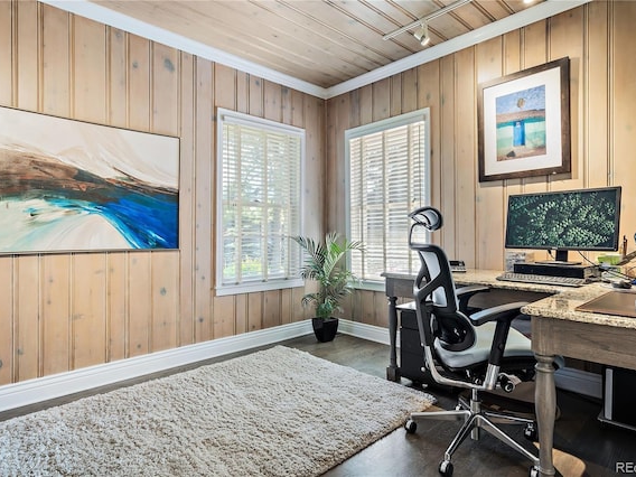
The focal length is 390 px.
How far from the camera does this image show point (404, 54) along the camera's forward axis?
3555 mm

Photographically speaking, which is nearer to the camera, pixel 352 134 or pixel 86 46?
pixel 86 46

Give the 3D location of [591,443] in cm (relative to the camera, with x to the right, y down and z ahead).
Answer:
(140, 105, 193)

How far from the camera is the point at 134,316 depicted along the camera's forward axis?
3125 millimetres

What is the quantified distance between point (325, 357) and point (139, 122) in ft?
8.24

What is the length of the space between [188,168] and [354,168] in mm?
1714

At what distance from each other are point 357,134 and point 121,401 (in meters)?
3.18

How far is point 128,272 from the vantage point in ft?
10.2

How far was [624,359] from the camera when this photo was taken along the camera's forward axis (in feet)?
4.25

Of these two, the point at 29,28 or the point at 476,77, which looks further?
the point at 476,77

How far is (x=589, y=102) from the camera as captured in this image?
257 centimetres

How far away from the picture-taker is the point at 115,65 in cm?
302

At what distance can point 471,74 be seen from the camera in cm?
318

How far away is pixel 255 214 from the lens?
3.88 meters

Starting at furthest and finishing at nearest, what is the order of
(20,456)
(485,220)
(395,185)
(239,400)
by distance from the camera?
1. (395,185)
2. (485,220)
3. (239,400)
4. (20,456)

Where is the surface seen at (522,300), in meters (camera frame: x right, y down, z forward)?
(1.19, 0.36, 2.21)

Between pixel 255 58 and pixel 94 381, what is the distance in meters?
3.07

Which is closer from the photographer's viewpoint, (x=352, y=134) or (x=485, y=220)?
(x=485, y=220)

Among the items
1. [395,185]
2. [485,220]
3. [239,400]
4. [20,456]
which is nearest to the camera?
[20,456]

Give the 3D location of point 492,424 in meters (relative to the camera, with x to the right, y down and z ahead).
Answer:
(0.84, 0.90, 1.83)

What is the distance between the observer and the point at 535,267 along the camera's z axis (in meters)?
2.34

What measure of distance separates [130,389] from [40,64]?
232cm

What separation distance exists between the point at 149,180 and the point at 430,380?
2.64m
